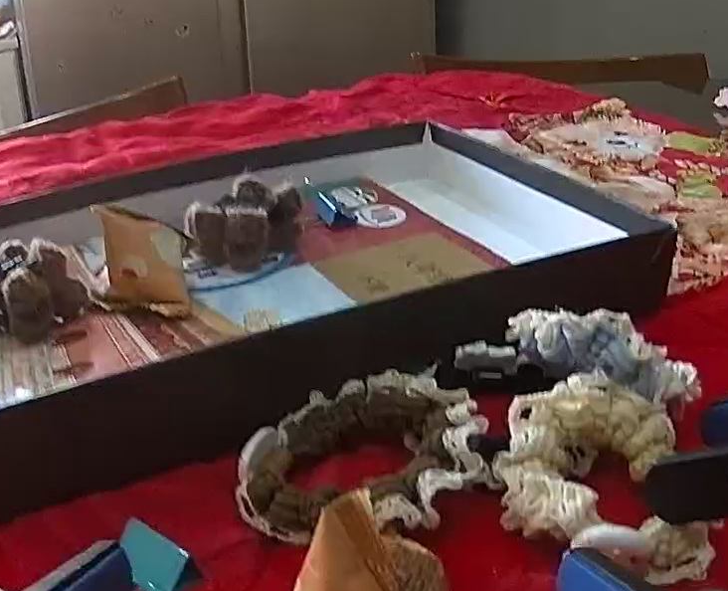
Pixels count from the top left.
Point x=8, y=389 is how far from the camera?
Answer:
26.5 cm
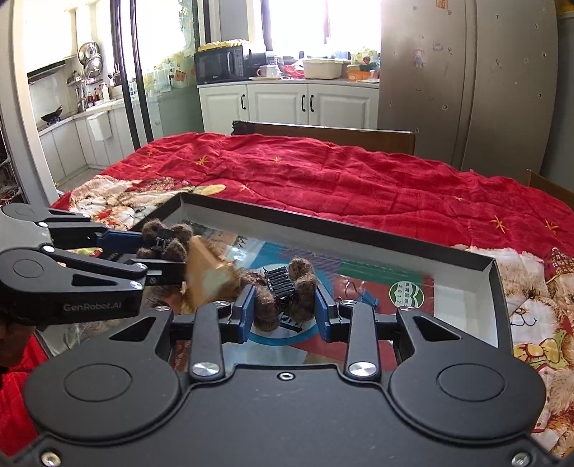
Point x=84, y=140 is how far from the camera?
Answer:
253.8 cm
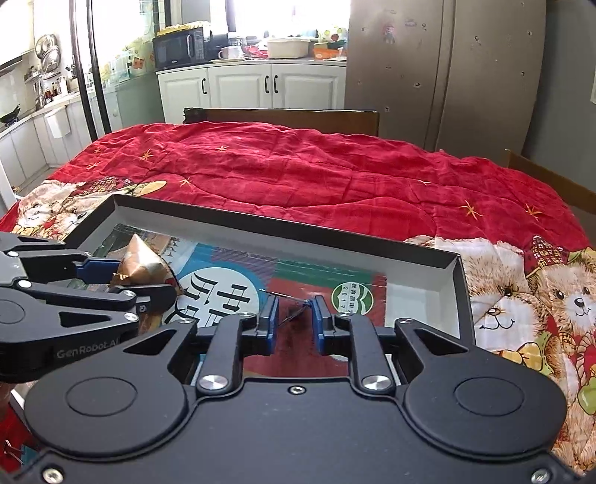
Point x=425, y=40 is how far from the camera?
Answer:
82.7 cm
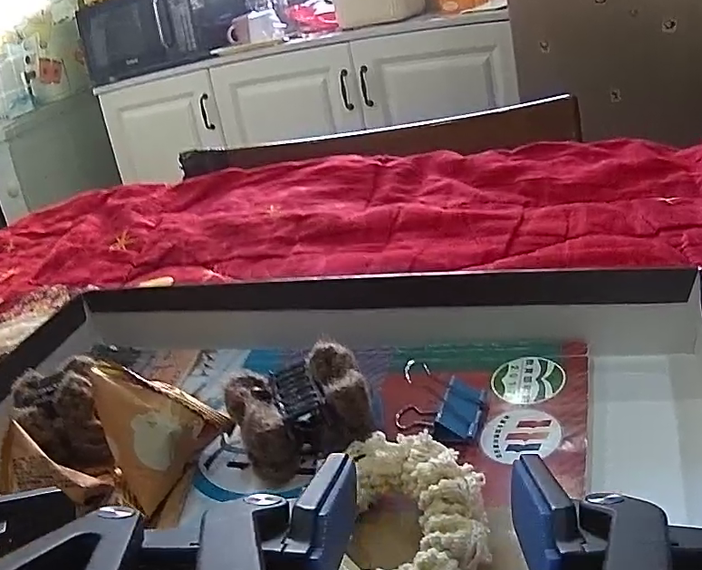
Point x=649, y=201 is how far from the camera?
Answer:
39.4 cm
